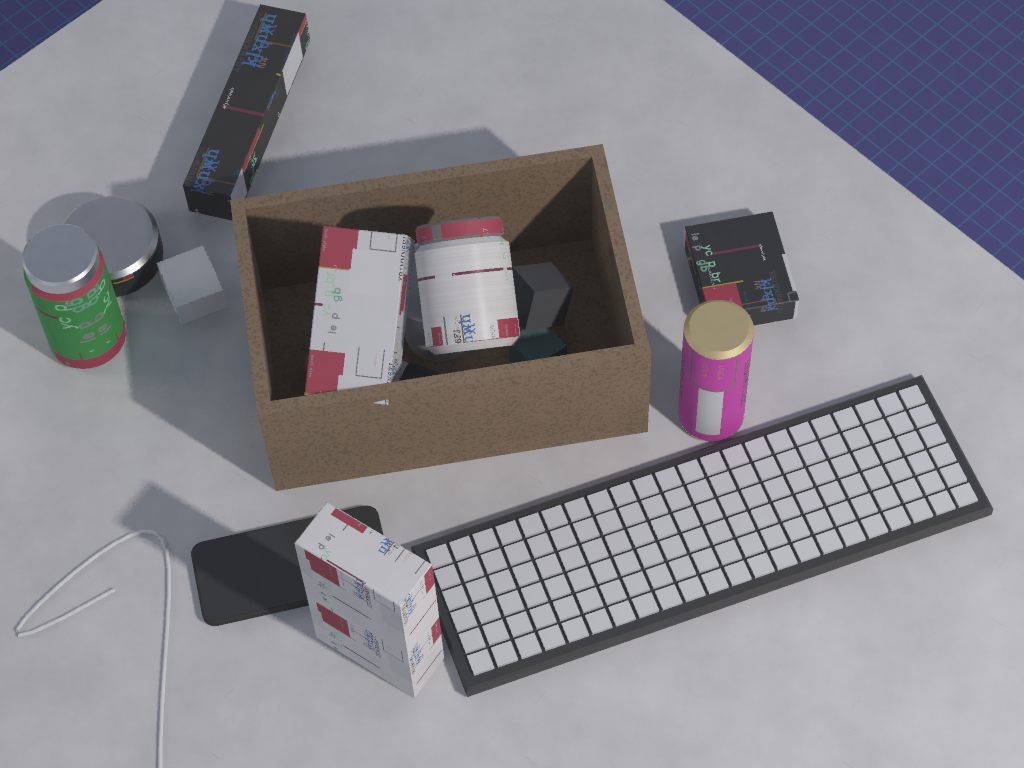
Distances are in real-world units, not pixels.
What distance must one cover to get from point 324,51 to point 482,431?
0.441 metres

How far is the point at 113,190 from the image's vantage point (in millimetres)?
2024

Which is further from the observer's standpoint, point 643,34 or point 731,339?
point 643,34

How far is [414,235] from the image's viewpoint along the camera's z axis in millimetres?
1933

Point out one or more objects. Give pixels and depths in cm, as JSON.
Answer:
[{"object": "keyboard", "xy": [699, 533], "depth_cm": 182.1}, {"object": "jar", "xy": [73, 296], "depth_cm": 183.8}]

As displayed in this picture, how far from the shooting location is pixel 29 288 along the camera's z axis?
184.5 cm

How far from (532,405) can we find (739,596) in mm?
216

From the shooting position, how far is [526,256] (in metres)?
1.974

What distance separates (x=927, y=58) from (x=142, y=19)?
1.415 m

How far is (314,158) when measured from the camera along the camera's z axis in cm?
203.5

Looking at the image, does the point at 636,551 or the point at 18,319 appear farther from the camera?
the point at 18,319

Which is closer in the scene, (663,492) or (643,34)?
(663,492)

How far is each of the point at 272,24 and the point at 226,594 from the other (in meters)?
0.537

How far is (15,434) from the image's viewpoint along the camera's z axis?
1.902m

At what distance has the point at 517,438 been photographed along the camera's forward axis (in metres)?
1.861

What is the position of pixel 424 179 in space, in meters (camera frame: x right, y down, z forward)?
(-0.069, -0.162, 1.873)

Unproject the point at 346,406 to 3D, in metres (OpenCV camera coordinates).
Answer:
(-0.125, 0.017, 1.776)

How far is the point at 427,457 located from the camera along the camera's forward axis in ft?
6.114
